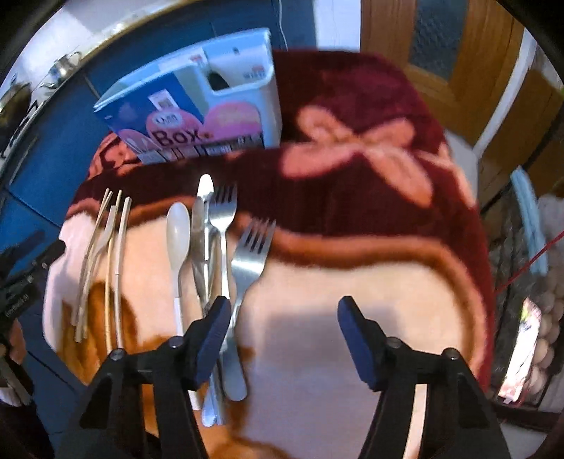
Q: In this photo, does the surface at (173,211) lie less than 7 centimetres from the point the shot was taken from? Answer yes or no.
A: no
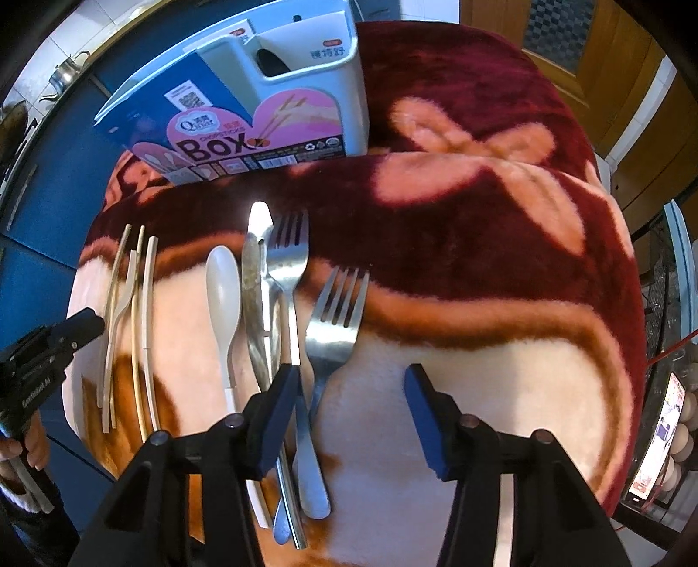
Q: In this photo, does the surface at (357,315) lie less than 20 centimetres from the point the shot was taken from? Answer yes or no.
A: yes
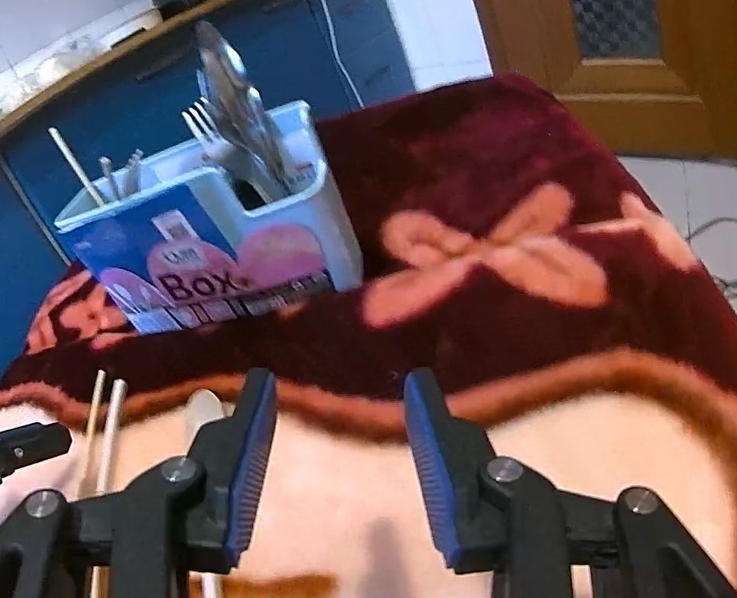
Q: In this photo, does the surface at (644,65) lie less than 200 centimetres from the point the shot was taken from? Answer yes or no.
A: yes
